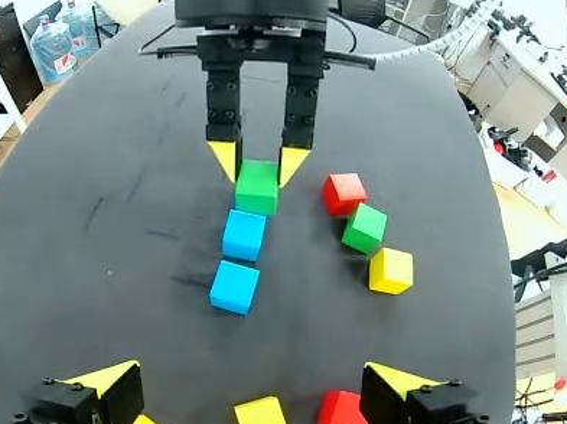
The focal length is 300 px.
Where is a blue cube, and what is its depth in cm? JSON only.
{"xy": [234, 281], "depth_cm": 22.5}
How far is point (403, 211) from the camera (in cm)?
30.4
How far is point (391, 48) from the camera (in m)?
0.49
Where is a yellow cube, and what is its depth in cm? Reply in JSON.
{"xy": [260, 418], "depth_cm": 18.6}
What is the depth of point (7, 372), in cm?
19.7
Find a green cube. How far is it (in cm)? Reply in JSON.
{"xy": [362, 235], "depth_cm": 25.6}
